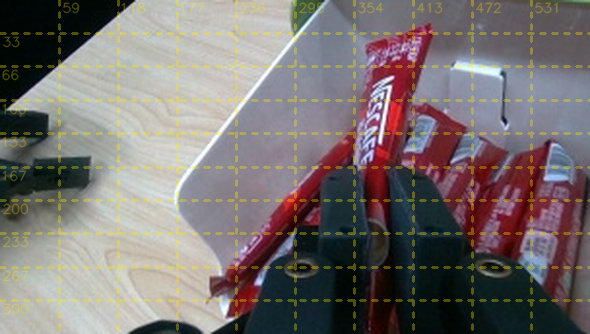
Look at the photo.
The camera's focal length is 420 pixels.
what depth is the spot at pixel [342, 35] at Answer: About 8.2 in.
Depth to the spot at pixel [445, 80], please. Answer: About 8.3 in.
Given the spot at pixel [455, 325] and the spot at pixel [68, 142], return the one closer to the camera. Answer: The spot at pixel [455, 325].
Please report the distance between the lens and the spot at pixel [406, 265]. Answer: About 3.0 in.
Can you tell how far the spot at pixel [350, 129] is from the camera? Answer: About 9.3 in.
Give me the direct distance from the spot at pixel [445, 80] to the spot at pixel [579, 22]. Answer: About 2.8 in.
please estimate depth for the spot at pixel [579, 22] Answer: About 5.7 in.
